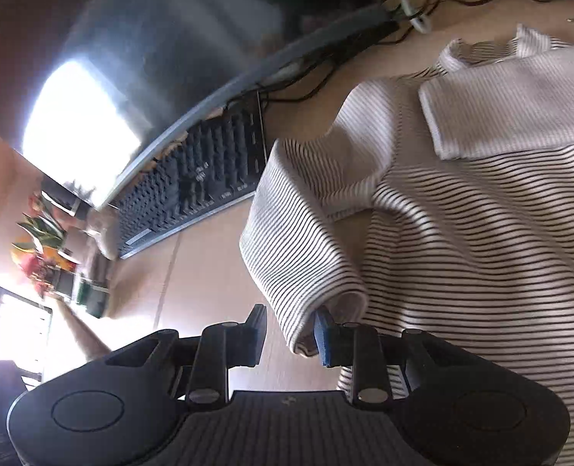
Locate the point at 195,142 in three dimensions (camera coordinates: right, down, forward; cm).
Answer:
(-11.6, -11.6, 34.3)

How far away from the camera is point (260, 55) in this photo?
21.6 cm

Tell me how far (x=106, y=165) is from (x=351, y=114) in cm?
40.5

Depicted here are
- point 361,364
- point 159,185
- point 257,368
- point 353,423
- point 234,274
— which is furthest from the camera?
point 159,185

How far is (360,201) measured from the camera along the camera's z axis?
17.8 centimetres

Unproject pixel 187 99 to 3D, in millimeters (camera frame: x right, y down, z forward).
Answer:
(-108, -146, 277)

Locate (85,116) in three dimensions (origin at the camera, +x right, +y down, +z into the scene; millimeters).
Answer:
(-287, -169, 312)

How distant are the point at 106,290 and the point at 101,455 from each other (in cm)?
56.5

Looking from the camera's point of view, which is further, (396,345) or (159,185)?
(159,185)

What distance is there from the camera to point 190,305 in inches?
11.11

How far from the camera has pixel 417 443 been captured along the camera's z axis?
3.9 centimetres

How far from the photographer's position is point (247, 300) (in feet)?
0.752

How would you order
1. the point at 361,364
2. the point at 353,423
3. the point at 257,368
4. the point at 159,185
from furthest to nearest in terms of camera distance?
the point at 159,185 → the point at 257,368 → the point at 361,364 → the point at 353,423

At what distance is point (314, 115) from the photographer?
0.288 metres

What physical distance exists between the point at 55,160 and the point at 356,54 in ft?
1.835

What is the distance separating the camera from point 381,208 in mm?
172

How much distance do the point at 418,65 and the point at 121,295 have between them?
20.99 inches

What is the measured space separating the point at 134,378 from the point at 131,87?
0.326m

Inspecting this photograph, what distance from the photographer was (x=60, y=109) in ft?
0.983

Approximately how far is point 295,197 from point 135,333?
0.323 m

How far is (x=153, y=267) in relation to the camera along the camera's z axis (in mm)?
382

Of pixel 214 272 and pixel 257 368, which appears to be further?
pixel 214 272

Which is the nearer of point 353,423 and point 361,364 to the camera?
point 353,423
